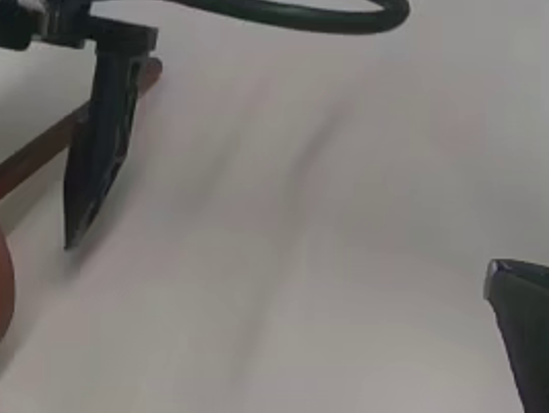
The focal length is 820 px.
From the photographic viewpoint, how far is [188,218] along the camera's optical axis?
34.4 cm

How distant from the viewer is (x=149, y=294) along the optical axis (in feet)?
0.996

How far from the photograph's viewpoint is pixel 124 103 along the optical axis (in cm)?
27.9

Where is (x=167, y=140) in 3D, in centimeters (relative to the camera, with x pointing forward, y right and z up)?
(39.4, -5.2, 3.2)

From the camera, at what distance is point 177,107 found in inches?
16.51

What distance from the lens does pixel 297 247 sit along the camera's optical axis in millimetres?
336

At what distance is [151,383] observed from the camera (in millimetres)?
270

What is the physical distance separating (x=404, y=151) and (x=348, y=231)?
0.075 m

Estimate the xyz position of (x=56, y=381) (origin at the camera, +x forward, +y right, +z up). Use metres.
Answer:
(0.265, -0.073, -0.059)

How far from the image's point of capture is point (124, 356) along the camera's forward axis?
278 millimetres

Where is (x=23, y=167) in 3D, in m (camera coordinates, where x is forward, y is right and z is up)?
(0.332, -0.105, 0.016)

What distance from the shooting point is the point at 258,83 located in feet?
1.475

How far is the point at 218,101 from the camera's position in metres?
0.429
